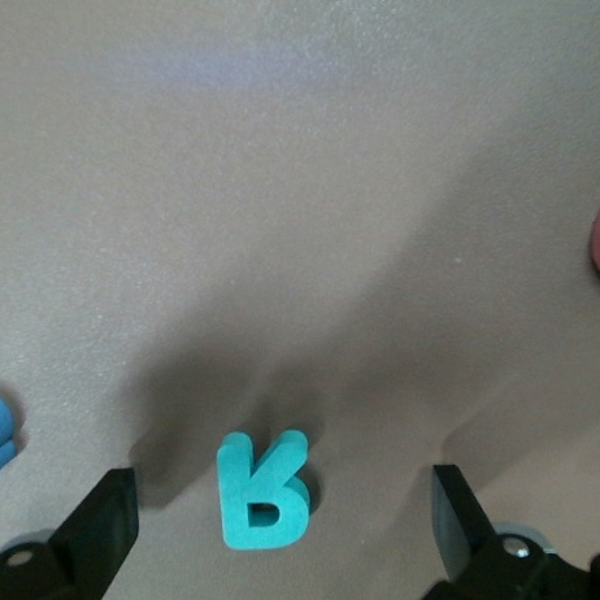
- Euclidean distance, fingertips → the blue letter seen at [265, 501]? In centimetres, please.
- 2.1 cm
